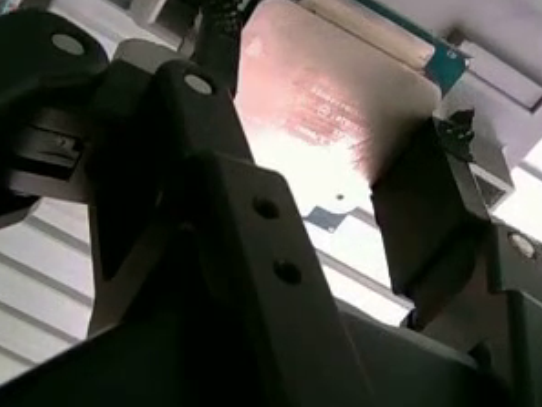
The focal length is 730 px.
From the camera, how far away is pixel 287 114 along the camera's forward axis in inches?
5.74

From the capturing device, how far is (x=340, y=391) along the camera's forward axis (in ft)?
0.226

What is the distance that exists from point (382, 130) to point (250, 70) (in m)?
0.030

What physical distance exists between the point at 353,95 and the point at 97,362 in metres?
0.089

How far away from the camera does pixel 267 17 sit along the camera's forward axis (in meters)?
0.133

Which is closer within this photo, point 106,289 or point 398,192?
point 106,289

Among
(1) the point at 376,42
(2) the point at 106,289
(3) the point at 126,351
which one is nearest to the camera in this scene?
(3) the point at 126,351

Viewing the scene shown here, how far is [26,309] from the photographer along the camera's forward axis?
491mm

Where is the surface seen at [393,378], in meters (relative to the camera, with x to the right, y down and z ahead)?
(0.014, 0.019, 0.083)

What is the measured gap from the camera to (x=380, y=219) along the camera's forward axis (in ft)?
0.503

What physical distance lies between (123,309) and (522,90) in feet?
0.997

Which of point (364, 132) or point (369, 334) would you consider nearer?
point (369, 334)

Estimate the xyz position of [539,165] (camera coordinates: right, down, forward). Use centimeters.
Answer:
(14.8, -2.1, 39.9)

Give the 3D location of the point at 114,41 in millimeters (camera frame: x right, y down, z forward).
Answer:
(-82, -85, 375)

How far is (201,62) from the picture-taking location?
0.121 m

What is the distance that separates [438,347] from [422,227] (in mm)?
48

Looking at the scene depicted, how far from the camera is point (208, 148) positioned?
9.5 cm

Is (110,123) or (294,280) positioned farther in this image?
(110,123)

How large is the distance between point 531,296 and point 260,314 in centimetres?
5.3

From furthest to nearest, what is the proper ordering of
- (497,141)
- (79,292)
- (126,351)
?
(79,292) → (497,141) → (126,351)

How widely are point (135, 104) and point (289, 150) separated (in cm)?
4.9

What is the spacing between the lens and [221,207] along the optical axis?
83 millimetres

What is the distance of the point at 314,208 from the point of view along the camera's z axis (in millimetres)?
167
